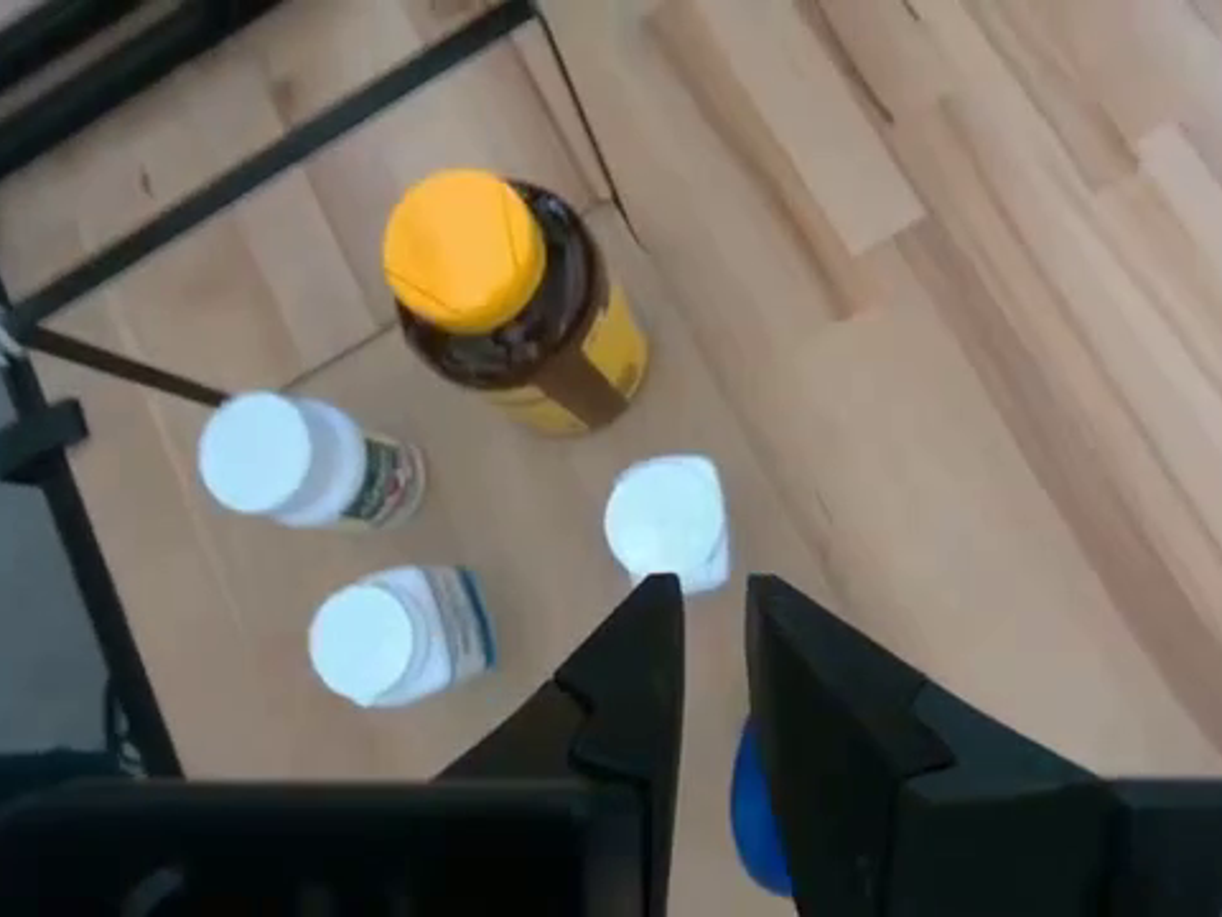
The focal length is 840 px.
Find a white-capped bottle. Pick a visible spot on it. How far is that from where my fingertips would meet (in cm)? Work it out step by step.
Where the fingertips would meet: pixel (725, 604), depth ≈ 10.9 cm
White-capped bottle: pixel (668, 520), depth ≈ 27.7 cm
Ahead = object depth − fingertip depth = 27.7 − 10.9 = 16.8 cm
Right of the fingertips ≈ -0.3 cm
Down from the fingertips ≈ 0.1 cm
Distance = √(ahead² + right² + down²) = √(16.8² + (-0.3)² + 0.1²) = 16.8 cm
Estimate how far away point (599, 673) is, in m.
0.076
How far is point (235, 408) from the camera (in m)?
0.300
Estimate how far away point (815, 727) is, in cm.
7.7
